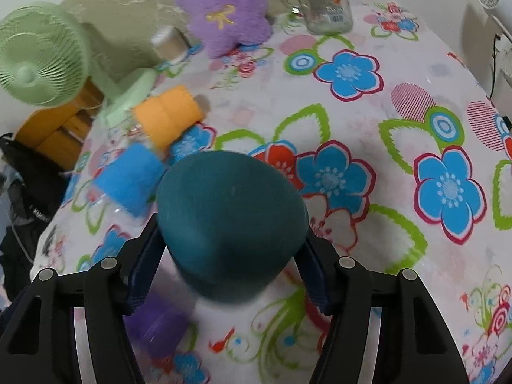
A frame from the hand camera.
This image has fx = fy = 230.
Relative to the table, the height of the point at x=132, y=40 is 8.6 centimetres.
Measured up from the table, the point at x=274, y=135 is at 0.0 centimetres.
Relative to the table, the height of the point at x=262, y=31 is 1.8 centimetres.
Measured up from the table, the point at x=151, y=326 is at 4.9 centimetres.
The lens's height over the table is 18.1 centimetres.
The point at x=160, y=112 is 5.3 centimetres above the table.
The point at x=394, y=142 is 0.0 centimetres above the table.
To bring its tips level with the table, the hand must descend 6.6 centimetres.
